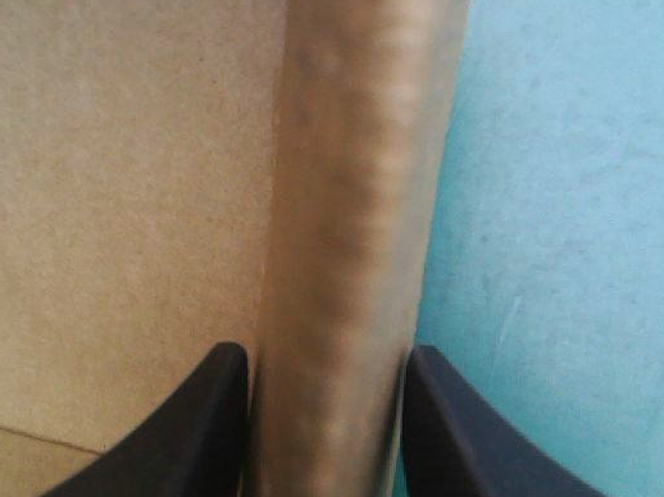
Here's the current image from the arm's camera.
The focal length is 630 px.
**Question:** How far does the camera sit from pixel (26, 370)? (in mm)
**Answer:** Approximately 194 millimetres.

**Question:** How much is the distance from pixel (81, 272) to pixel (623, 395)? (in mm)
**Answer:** Best guess: 161 millimetres.

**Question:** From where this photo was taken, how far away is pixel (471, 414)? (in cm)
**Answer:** Its depth is about 9 centimetres.

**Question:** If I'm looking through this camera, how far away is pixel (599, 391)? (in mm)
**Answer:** Pixel (599, 391) sits about 178 millimetres away.

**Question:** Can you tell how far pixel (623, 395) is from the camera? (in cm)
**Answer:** Depth: 18 centimetres.

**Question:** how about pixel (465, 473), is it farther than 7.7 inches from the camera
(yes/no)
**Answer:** no

